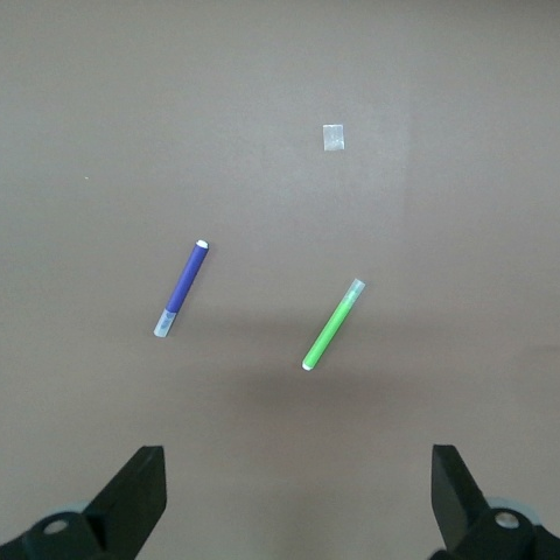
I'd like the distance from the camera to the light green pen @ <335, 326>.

56.8 centimeters

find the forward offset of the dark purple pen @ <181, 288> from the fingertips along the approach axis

39.9 centimeters

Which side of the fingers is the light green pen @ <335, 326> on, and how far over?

1.9 centimeters right

